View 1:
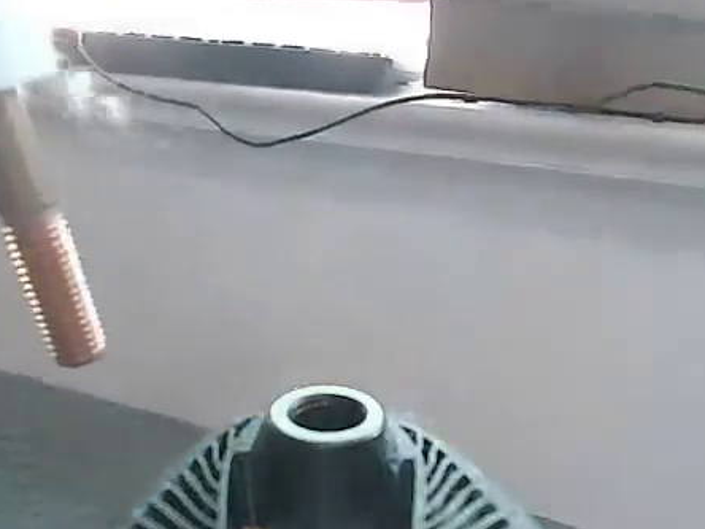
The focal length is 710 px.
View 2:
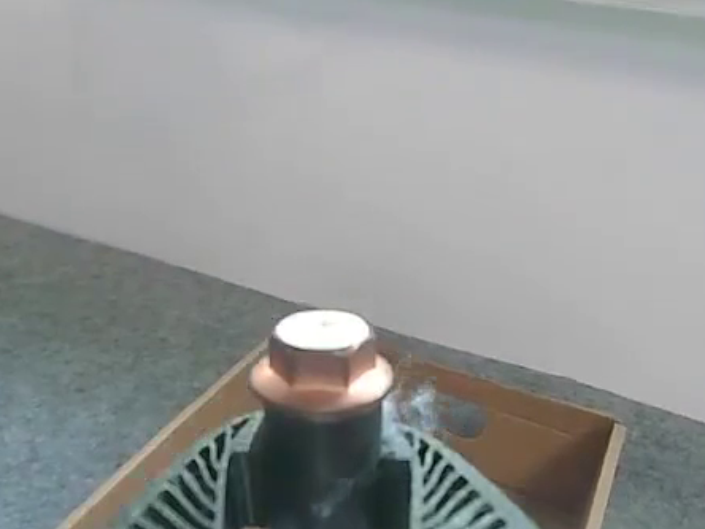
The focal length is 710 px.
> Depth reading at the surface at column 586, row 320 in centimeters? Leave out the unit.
44.0
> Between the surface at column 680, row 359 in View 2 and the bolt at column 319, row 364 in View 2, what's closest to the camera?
bolt at column 319, row 364 in View 2
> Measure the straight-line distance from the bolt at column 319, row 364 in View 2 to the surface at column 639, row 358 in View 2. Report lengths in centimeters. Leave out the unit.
38.0
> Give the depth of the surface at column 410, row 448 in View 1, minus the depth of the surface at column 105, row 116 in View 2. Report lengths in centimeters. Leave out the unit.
-46.6
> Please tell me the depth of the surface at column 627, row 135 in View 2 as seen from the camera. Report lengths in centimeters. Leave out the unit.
38.2
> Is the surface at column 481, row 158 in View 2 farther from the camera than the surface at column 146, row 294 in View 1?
no
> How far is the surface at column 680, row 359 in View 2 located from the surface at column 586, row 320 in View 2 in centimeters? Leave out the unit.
6.0
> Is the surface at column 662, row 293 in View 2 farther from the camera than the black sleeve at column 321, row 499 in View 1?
yes
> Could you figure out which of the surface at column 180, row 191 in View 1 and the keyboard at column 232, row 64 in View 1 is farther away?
surface at column 180, row 191 in View 1
